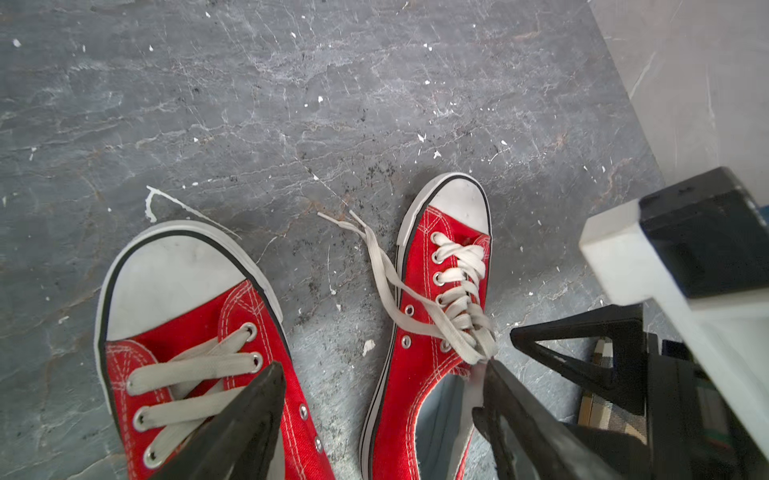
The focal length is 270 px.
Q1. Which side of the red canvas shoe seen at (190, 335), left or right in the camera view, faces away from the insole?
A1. Left

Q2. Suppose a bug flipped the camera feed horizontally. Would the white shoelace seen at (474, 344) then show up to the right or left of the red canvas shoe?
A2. Left

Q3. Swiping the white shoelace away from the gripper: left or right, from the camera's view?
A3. Right

